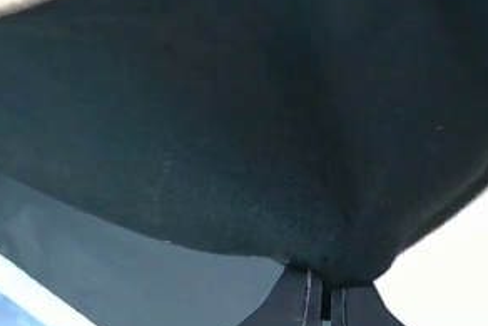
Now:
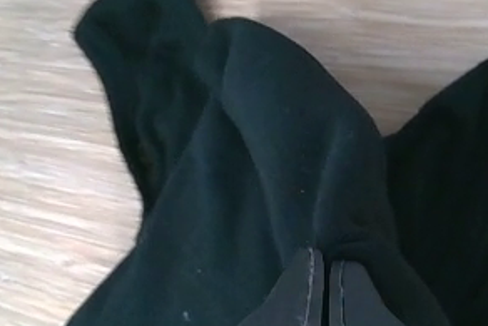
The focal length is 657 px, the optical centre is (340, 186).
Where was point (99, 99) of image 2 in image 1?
out of view
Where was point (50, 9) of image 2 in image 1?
out of view
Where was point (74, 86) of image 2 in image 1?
out of view
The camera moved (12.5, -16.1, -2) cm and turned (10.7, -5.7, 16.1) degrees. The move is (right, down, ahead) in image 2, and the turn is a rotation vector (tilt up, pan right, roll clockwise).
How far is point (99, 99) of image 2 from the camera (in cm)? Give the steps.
In image 1: out of view, so can't triangulate
Depth by eye ≈ 32.2 cm
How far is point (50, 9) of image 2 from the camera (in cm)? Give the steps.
In image 1: out of view, so can't triangulate
Depth by eye ≈ 32.8 cm
